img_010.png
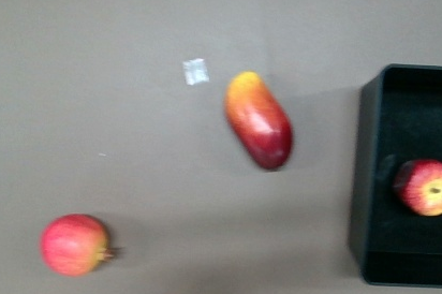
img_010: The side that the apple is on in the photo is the right.
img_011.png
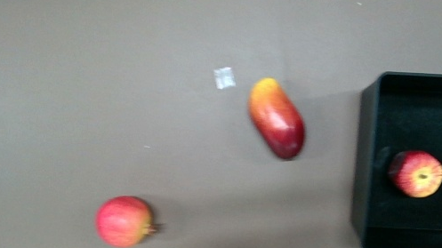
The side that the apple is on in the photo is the right.
